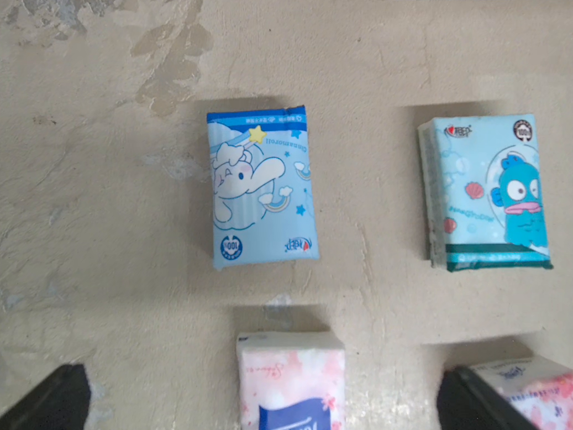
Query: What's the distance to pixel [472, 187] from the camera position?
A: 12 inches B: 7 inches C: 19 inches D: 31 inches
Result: B
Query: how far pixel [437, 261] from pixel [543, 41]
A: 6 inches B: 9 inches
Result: A
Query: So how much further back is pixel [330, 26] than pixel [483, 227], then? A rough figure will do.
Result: 1 inch
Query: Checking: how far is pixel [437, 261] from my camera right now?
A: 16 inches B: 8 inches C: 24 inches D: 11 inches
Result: B
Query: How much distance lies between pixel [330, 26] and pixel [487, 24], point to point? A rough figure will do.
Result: 4 inches
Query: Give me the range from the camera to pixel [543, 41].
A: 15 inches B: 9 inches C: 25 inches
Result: B
